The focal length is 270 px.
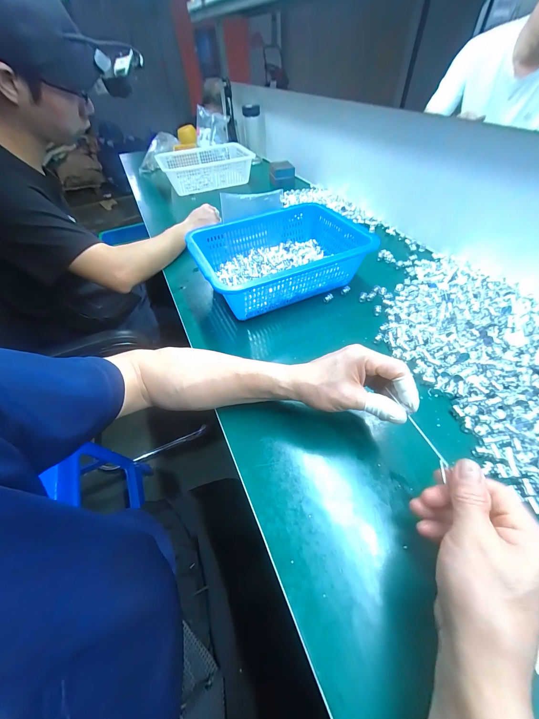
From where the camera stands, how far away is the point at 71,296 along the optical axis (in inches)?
26.33

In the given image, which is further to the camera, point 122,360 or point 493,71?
point 493,71

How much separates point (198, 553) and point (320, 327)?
43.5 cm

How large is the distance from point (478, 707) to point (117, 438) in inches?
46.53

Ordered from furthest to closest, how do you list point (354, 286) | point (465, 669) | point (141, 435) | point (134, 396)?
point (141, 435) > point (354, 286) > point (134, 396) > point (465, 669)

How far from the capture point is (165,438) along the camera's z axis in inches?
43.94

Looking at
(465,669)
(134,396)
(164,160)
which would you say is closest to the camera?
(465,669)

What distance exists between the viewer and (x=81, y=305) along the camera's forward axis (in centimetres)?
68.4

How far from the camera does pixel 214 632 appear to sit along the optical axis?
0.366 metres

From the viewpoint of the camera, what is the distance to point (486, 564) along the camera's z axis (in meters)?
0.176

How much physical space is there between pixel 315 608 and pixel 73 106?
0.820 meters

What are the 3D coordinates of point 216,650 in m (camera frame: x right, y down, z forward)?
(-0.069, 0.383, 0.352)

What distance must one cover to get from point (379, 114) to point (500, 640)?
123.5cm

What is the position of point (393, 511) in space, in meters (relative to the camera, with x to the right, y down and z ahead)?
(0.132, 0.161, 0.283)

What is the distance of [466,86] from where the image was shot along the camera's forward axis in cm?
100.4

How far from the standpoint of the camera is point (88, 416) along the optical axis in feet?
0.920

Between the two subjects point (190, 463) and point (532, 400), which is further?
point (190, 463)

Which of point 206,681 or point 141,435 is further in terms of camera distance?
point 141,435

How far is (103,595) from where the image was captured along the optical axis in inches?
9.03

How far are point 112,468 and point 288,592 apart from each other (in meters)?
1.048

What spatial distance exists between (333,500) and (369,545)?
0.051 metres

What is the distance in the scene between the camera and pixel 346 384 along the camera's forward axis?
27.7 centimetres

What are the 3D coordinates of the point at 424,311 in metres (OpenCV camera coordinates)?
(0.260, -0.081, 0.449)
